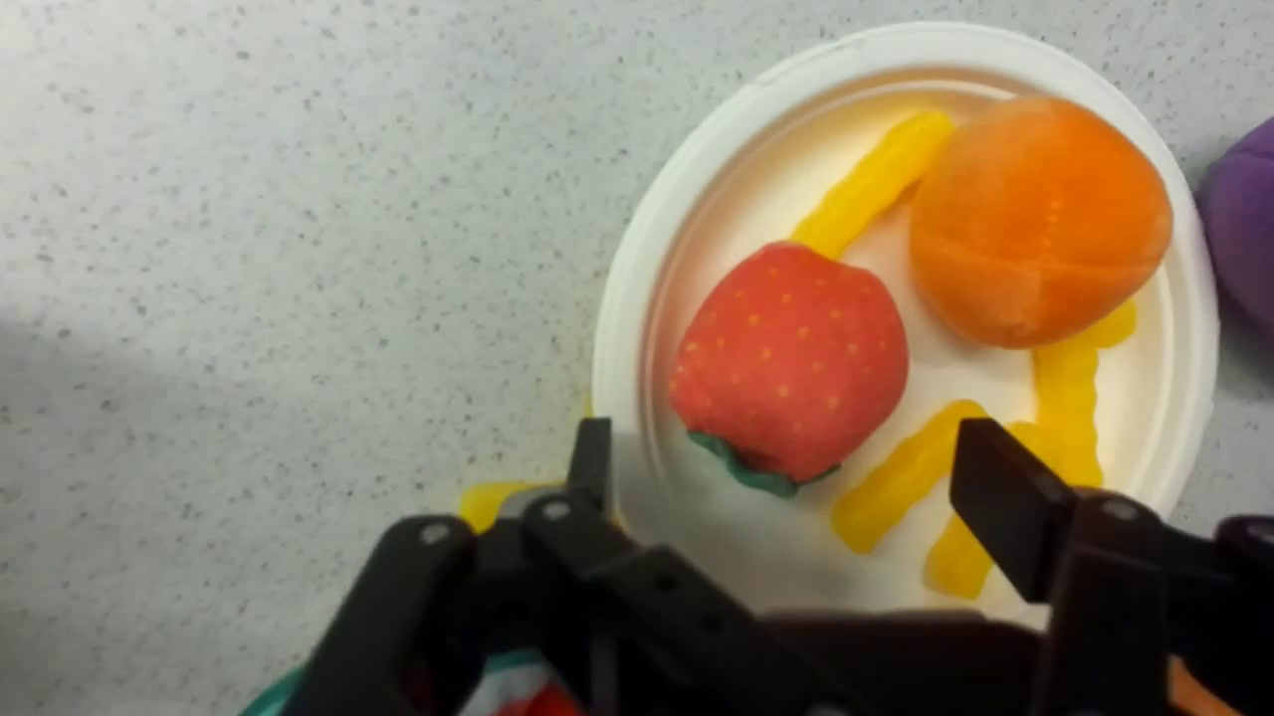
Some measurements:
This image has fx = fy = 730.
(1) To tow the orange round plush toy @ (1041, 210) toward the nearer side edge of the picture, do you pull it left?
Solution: No
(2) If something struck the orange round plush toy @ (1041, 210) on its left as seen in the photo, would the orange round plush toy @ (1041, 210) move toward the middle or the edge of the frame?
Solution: The edge
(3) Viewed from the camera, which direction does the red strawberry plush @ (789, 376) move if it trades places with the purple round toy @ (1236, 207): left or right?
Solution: Right
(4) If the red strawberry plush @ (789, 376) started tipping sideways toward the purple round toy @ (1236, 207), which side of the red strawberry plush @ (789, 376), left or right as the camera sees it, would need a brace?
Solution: Right
